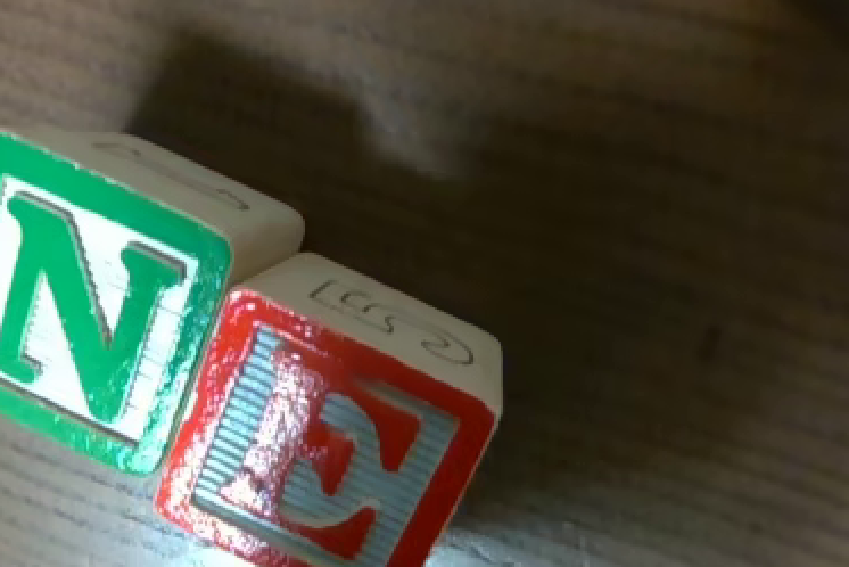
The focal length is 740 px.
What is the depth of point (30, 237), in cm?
7.6
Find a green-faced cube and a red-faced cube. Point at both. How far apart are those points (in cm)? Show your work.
Green-faced cube: at (108, 235), depth ≈ 7.5 cm
Red-faced cube: at (347, 404), depth ≈ 7.5 cm
Gap in the image plane ≈ 3.0 cm
Depth gap = 7.5 - 7.5 = 0.0 cm
Straight-line distance = √(gap in the image plane² + depth gap²) = √(3.0² + 0.0²) = 3.0 cm
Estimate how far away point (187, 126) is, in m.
0.100
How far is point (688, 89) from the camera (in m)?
0.087
